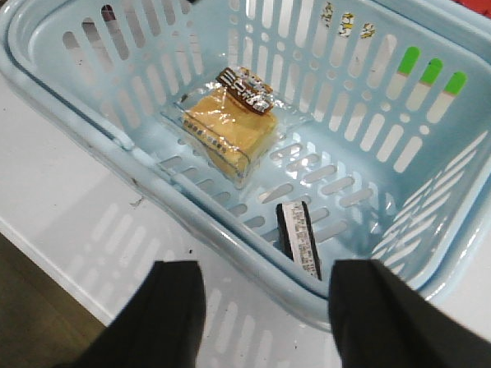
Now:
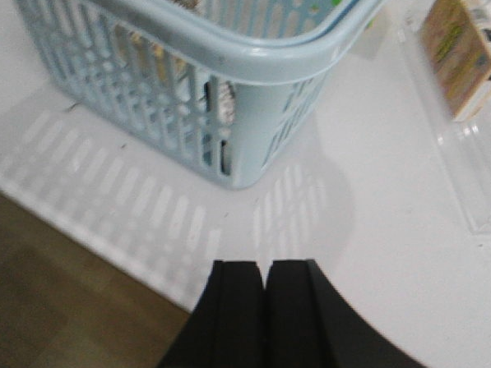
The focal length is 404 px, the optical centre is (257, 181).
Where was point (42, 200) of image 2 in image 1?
[110, 312]
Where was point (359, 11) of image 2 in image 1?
[487, 227]
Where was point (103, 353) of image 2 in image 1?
hidden
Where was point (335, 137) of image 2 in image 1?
hidden
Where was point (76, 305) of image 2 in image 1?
hidden
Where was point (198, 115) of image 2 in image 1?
hidden
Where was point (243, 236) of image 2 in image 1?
out of view
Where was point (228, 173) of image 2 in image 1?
hidden
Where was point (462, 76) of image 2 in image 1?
out of view
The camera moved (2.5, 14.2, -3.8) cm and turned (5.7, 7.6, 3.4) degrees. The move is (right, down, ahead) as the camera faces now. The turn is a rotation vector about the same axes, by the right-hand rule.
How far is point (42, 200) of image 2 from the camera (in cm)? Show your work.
In image 1: (110, 312)
Lens distortion: small
With the camera's turn undone = (110, 312) rotated by (-5.7, -7.6, -3.4) degrees = (49, 379)
Shift in y = 379 - 200 = 179 px
Pixels from centre = 379 - 181 = 198 px
Depth = (focal length × move down - pixels from centre × move ahead) / shift = (404 × 14.2 - 198 × (-3.8)) / 179 = (5736.8 - (-752.4)) / 179 = 6489.2 / 179 = 36.3 cm
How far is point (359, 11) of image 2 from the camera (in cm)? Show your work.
In image 1: (487, 227)
Lens distortion: small
With the camera's turn undone = (487, 227) rotated by (-5.7, -7.6, -3.4) degrees = (427, 252)
Shift in y = 252 - 11 = 241 px
Pixels from centre = 252 - 181 = 71 px
Depth = (focal length × move down - pixels from centre × move ahead) / shift = (404 × 14.2 - 71 × (-3.8)) / 241 = (5736.8 - (-269.8)) / 241 = 6006.6 / 241 = 24.9 cm
